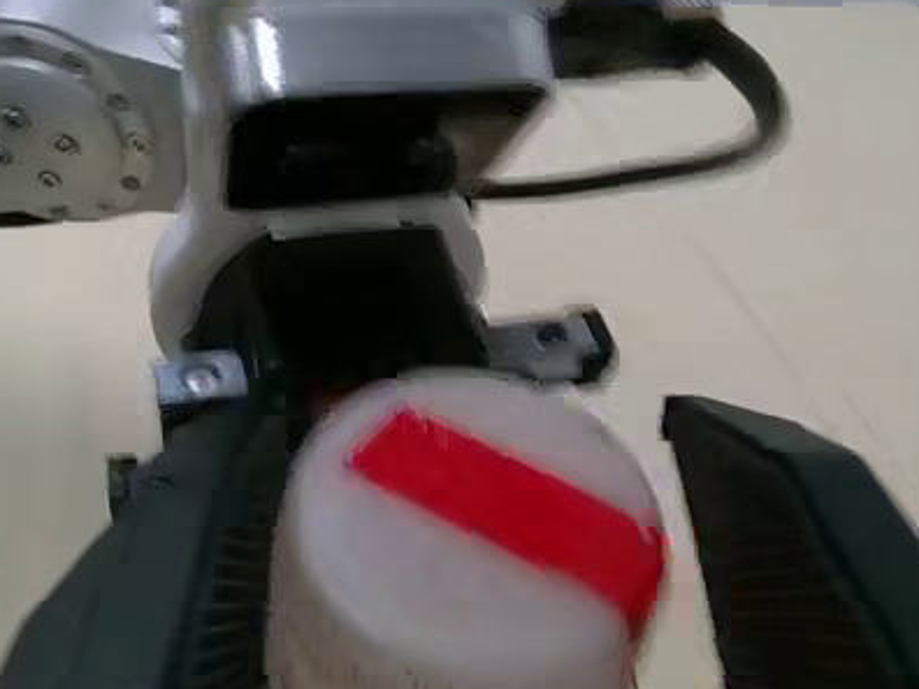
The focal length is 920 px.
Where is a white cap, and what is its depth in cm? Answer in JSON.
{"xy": [456, 655], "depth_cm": 7.8}
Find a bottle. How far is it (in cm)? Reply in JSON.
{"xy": [472, 539], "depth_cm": 8.5}
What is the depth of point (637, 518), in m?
0.09
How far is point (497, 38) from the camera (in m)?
0.11
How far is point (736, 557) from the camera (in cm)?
8.3
